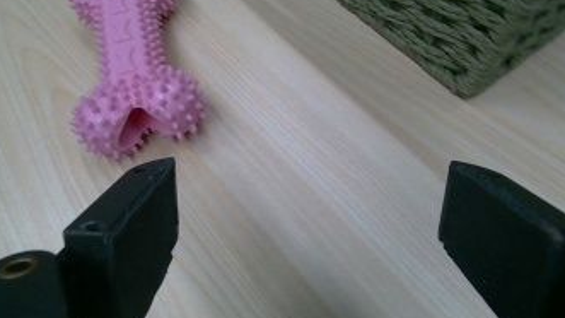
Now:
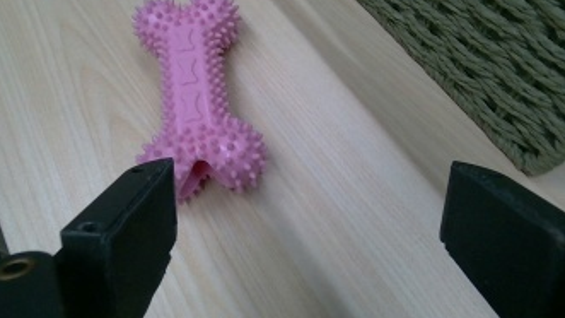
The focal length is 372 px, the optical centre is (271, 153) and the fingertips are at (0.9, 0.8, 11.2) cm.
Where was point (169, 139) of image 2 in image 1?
[104, 91]
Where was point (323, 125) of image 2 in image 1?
[263, 75]
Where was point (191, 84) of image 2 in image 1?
[125, 41]
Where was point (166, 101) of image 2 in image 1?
[101, 60]
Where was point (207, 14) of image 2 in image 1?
out of view
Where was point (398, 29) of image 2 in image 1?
out of view
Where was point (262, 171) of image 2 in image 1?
[201, 117]
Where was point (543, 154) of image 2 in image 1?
[470, 69]
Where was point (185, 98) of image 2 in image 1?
[119, 53]
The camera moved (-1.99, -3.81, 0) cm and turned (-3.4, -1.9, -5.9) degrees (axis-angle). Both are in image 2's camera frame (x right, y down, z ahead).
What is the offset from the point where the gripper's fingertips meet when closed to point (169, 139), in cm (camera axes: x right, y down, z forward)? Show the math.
Match in image 1: (104, 91)
Lens distortion: small
With the camera's turn undone = (104, 91) rotated by (3.4, 1.9, 5.9) degrees = (125, 53)
Disparity in y = 53 - 139 = -86 px
Pixels from centre = 53 - 153 = -100 px
Depth = (focal length * move down - pixels from centre * move ahead) / disparity = (372 * (-3.81) - (-100) * 0) / (-86) = (-1417.32 - 0) / (-86) = -1417.32 / (-86) = 16.5 cm
Right of the camera = (x - centre x) * depth / focal length = (169 - 271) * 16.5 / 372 = -4.5 cm
Down from the camera = (y - centre y) * depth / focal length = (139 - 153) * 16.5 / 372 = -0.6 cm
Offset = (right, down, depth) - fingertips = (-4.5, -0.6, 16.5) - (0.9, 0.8, 11.2) = (-5.4, -1.4, 5.3) cm
Would the fingertips close on that exact spot? no
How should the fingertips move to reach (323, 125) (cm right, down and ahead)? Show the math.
Match in image 1: (263, 75)
Lens distortion: small
With the camera's turn undone = (263, 75) rotated by (3.4, 1.9, 5.9) degrees = (285, 52)
Disparity in y = 52 - 125 = -73 px
Pixels from centre = 52 - 153 = -101 px
Depth = (focal length * move down - pixels from centre * move ahead) / disparity = (372 * (-3.81) - (-101) * 0) / (-73) = (-1417.32 - 0) / (-73) = -1417.32 / (-73) = 19.4 cm
Right of the camera = (x - centre x) * depth / focal length = (323 - 271) * 19.4 / 372 = 2.7 cm
Down from the camera = (y - centre y) * depth / focal length = (125 - 153) * 19.4 / 372 = -1.5 cm
Offset = (right, down, depth) - fingertips = (2.7, -1.5, 19.4) - (0.9, 0.8, 11.2) = (1.8, -2.3, 8.2) cm
Would the fingertips close on that exact spot? no
